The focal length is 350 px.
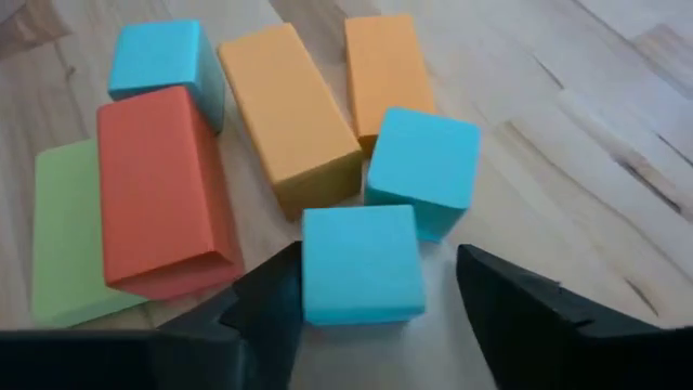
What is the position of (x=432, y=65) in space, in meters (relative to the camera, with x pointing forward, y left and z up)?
(0.156, -0.036, 0.059)

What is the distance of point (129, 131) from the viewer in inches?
4.21

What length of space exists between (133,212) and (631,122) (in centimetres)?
18.3

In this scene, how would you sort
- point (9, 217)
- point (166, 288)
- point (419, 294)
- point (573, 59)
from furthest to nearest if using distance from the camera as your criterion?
point (573, 59) > point (9, 217) > point (166, 288) > point (419, 294)

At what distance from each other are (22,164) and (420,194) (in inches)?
6.18

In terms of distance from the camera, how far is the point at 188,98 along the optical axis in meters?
0.11

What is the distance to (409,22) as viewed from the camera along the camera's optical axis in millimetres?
144

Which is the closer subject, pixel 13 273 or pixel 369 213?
pixel 369 213

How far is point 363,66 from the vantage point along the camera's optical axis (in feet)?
0.44

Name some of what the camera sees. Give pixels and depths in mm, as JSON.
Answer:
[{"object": "teal-blue cube", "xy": [361, 263], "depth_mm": 86}]

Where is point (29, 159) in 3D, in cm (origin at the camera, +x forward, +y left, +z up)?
(14.0, 12.9, 1.5)

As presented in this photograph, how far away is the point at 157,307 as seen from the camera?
0.376ft

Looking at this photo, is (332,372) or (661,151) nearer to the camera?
(332,372)

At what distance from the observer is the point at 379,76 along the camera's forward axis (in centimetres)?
13.2

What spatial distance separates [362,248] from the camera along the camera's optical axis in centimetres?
8.8

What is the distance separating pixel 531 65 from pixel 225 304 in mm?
158

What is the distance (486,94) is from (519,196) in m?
0.05

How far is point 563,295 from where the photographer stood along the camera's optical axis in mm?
71
